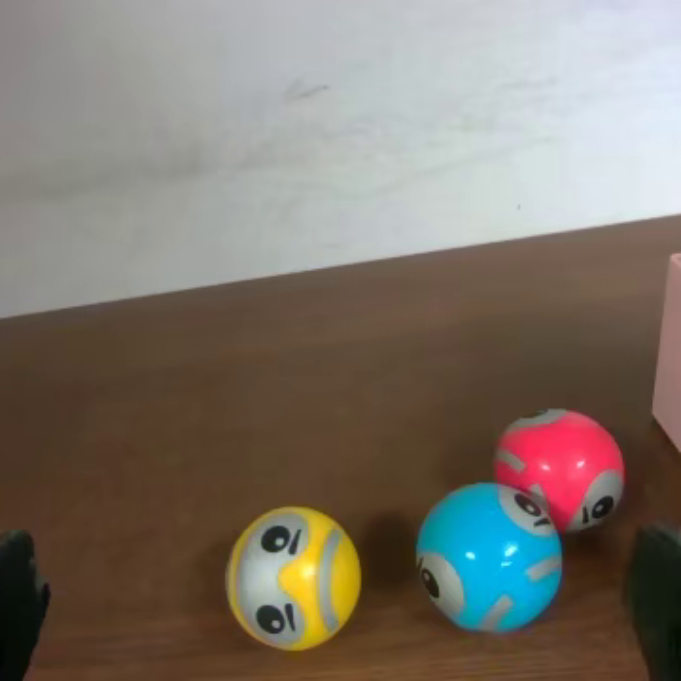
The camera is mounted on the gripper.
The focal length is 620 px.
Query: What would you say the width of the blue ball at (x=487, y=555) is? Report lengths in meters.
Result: Looks like 0.056 meters.
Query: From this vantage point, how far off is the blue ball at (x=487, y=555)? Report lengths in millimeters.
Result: The blue ball at (x=487, y=555) sits about 233 millimeters away.
